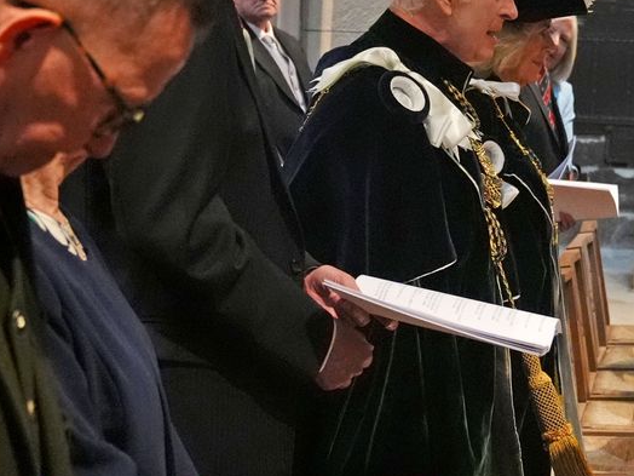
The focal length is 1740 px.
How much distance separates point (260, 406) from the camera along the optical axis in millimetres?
2727

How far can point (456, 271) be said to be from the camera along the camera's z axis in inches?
126

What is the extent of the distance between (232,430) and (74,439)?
847mm

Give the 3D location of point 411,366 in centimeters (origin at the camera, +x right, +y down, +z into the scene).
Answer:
(17, 23, 319)

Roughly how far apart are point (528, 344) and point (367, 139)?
0.66 metres

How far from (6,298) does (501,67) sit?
8.67ft

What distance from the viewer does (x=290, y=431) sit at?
2780 millimetres

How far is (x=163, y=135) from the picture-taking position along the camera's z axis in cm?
248

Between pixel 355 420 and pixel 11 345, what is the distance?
1693 millimetres

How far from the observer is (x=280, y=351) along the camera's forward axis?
8.67 feet

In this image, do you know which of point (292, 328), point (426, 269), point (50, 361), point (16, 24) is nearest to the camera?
point (16, 24)

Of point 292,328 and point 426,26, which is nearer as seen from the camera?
point 292,328

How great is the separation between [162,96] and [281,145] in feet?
4.96

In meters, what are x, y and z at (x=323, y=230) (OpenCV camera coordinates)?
(0.01, -0.01, 3.18)

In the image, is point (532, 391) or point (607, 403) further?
point (607, 403)

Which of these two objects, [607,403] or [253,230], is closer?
[253,230]

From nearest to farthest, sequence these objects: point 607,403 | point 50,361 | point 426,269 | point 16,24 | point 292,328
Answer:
point 16,24
point 50,361
point 292,328
point 426,269
point 607,403

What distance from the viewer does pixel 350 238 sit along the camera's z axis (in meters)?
3.14

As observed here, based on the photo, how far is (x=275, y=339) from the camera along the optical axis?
263 cm

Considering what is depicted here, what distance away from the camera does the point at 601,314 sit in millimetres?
6439

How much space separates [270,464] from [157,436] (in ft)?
2.15

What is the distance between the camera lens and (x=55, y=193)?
6.96 feet

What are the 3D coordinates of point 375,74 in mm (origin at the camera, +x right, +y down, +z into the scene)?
(107, -299, 3186)
